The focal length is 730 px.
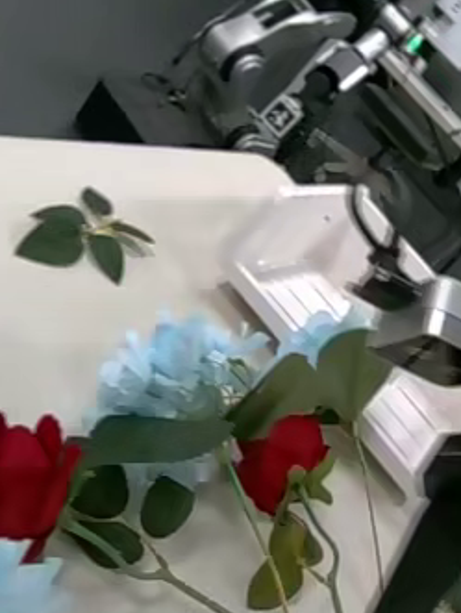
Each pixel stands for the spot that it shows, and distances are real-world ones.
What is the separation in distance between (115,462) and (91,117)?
7.169 ft

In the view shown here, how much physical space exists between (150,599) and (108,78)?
7.371 feet

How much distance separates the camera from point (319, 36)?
7.325 ft

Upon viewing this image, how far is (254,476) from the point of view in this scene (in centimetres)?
56.9

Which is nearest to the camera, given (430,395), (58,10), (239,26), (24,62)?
(430,395)

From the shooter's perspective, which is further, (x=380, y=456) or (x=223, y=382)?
(x=380, y=456)

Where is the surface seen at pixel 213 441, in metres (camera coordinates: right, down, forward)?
(-0.011, 0.090, 0.480)

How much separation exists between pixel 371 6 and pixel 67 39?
139.3cm

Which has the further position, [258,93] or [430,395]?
[258,93]

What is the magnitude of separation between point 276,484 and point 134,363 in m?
0.159

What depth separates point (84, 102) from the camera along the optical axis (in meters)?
2.502

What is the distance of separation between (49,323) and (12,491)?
213 mm

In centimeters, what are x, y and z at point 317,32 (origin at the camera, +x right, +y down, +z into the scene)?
(26.5, -82.3, 221.4)

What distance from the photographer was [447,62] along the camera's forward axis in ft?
9.996

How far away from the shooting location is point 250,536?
563 millimetres

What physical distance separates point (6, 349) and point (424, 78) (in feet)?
9.722

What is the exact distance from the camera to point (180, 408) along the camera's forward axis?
0.517 m

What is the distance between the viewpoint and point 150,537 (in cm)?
50.1

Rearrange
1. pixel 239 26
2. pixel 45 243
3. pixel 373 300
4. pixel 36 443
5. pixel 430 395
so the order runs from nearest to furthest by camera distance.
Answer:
1. pixel 373 300
2. pixel 36 443
3. pixel 45 243
4. pixel 430 395
5. pixel 239 26

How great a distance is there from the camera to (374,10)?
2164 mm

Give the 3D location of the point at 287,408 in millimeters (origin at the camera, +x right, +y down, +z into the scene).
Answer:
(48, 85, 597)

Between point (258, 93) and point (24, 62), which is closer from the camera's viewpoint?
point (258, 93)

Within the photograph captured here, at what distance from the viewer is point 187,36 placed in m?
4.048
